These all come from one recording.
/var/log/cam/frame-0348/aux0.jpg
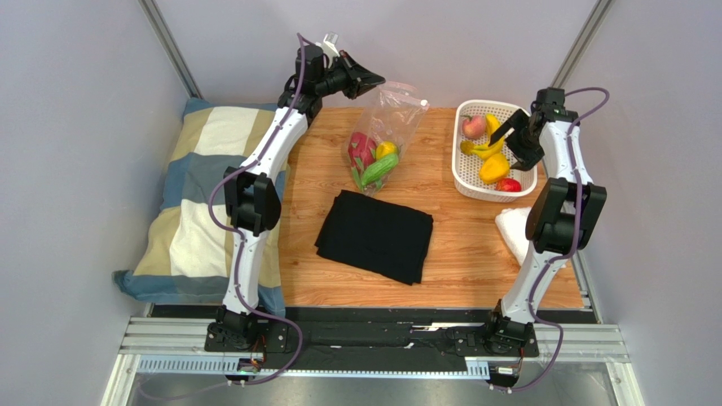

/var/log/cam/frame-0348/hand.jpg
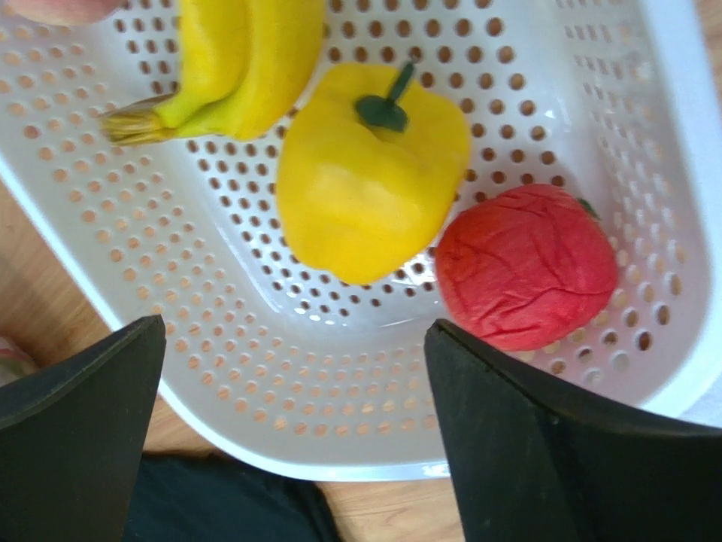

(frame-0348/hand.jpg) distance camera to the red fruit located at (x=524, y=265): 7 inches
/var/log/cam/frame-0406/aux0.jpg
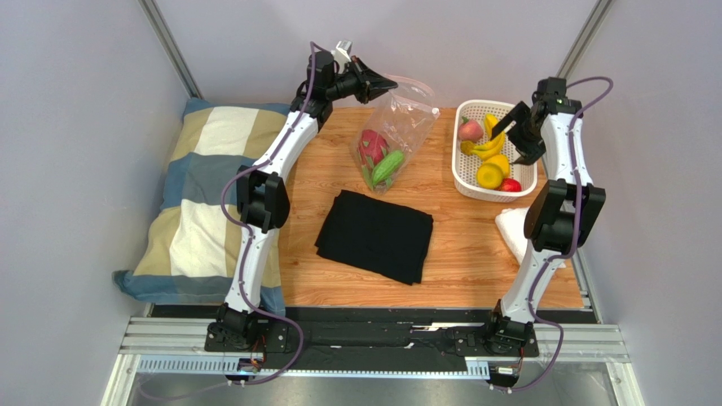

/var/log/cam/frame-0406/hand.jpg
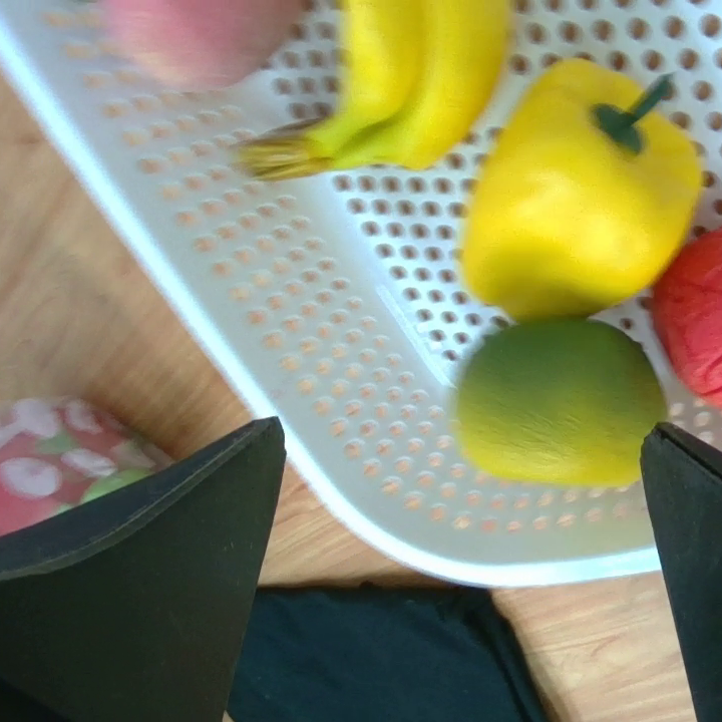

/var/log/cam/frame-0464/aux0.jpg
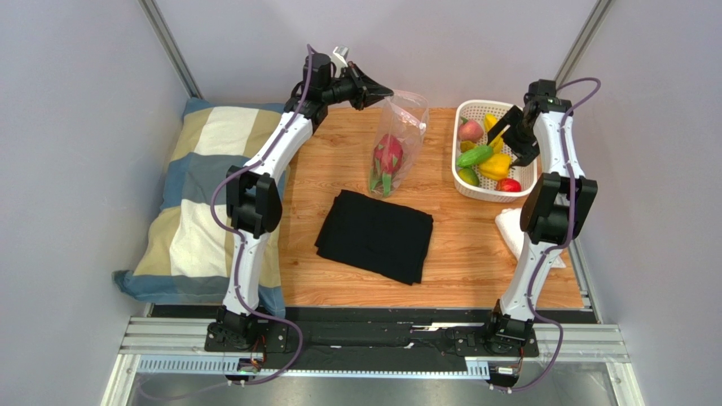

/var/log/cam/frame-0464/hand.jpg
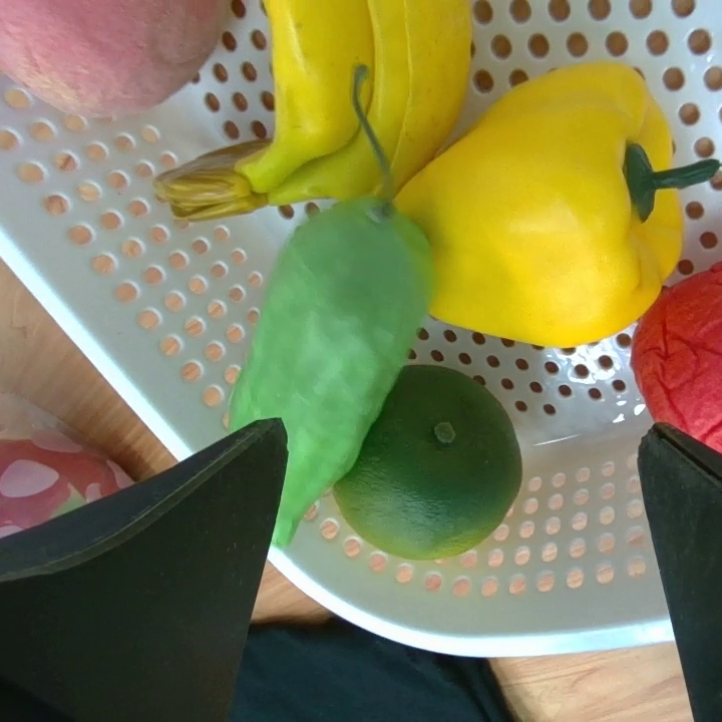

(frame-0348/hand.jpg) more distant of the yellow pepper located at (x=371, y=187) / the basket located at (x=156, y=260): the basket
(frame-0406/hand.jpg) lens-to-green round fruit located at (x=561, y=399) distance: 8 inches
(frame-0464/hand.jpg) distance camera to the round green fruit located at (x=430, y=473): 8 inches
